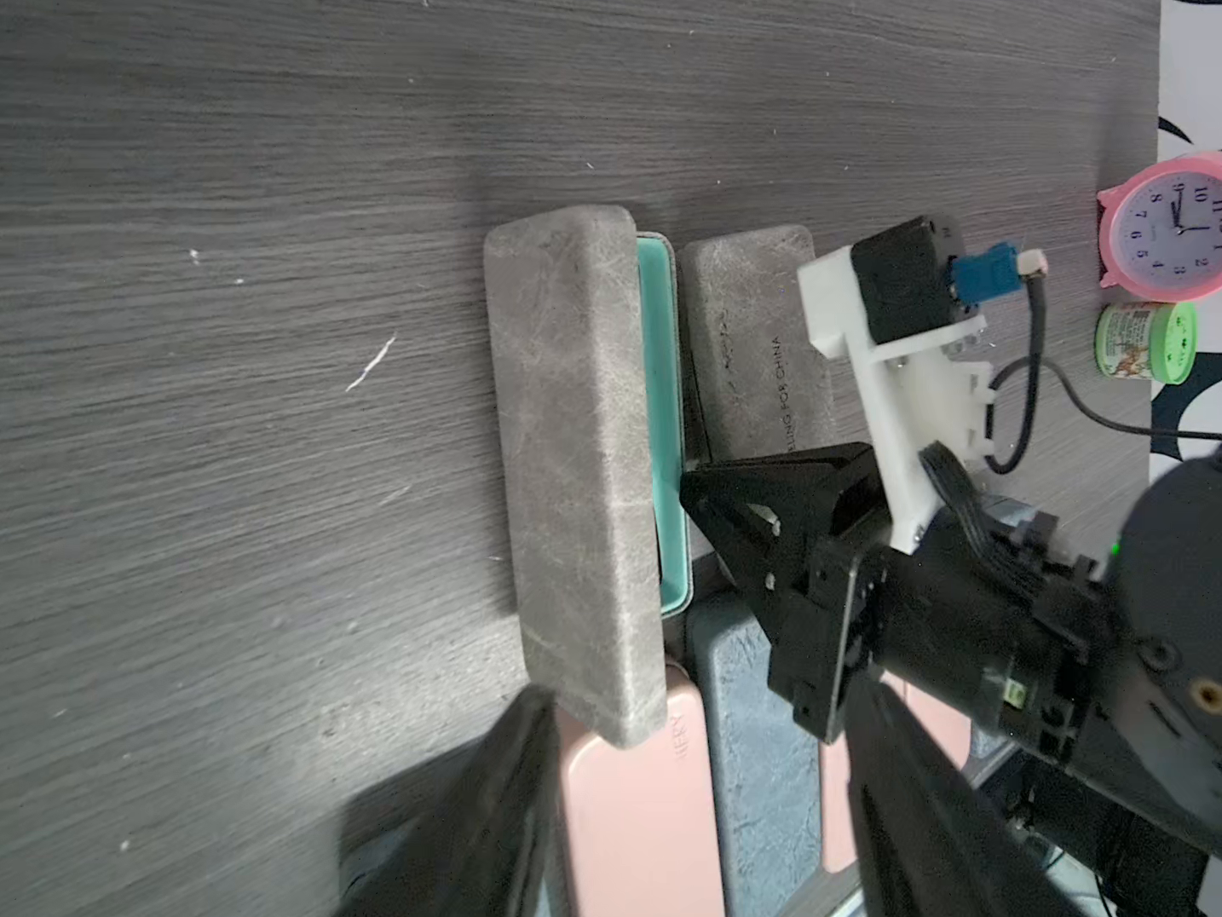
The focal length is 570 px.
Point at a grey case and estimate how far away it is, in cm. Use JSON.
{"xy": [563, 274], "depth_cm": 16.9}
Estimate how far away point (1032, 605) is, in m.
0.16
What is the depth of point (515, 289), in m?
0.19
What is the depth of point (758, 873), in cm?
28.5
